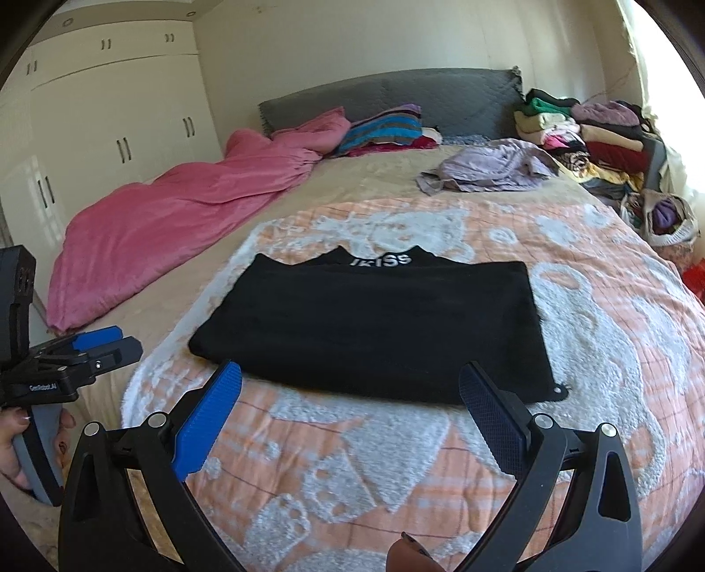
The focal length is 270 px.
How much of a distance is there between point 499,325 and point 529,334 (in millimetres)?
36

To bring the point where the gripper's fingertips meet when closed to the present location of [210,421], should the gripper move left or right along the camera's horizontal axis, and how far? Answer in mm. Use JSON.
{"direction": "left", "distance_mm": 51}

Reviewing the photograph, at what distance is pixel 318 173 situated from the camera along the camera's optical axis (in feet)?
4.339

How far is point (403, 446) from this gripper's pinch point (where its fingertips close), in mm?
118

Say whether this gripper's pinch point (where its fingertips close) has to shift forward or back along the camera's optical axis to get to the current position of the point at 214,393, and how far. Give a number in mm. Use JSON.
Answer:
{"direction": "back", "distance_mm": 44}

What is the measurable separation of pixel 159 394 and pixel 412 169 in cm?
110.1

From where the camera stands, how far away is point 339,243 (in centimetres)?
52.4

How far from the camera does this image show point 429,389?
0.212 meters

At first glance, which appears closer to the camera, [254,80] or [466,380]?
[466,380]

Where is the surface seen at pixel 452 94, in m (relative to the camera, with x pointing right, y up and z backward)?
(0.731, 1.398, -1.474)

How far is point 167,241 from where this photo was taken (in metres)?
0.619

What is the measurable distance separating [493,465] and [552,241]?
0.422 m

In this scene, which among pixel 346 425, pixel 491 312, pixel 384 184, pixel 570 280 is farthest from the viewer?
pixel 384 184

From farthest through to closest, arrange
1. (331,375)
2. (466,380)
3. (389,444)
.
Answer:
(331,375) > (389,444) > (466,380)

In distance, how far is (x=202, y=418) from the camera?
2.89 inches

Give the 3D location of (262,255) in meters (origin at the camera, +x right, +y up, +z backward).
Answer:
(-0.150, 0.058, -0.445)

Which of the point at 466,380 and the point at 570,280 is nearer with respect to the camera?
the point at 466,380

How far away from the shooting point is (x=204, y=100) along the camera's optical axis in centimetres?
202.9

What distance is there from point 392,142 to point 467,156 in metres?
0.941

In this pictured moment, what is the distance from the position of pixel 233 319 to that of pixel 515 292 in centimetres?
35.6

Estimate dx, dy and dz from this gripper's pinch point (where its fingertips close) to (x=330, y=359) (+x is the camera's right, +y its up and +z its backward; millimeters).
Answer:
(-20, -30, -121)

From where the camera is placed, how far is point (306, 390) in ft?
0.845

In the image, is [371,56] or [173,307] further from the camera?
[371,56]

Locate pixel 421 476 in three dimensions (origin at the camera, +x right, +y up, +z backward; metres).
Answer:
(0.055, -0.146, -0.168)

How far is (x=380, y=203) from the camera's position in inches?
26.07

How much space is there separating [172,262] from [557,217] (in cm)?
98.5

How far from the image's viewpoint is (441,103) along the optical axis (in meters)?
1.531
